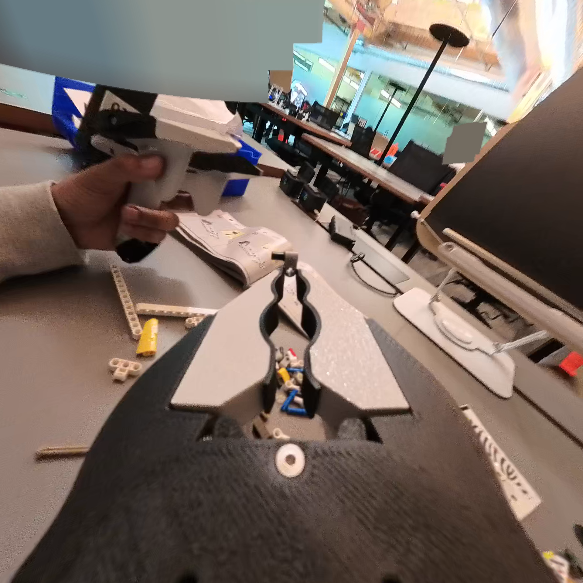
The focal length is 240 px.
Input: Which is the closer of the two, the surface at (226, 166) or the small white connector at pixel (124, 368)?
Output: the small white connector at pixel (124, 368)
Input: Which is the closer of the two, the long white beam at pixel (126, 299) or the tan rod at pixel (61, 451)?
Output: the tan rod
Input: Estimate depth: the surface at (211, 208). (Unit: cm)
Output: approximately 24.7cm
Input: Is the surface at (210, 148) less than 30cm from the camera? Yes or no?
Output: yes
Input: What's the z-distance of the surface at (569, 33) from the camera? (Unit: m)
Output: approximately 2.927m
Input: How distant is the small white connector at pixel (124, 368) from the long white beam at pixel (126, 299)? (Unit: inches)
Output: approximately 3.1in
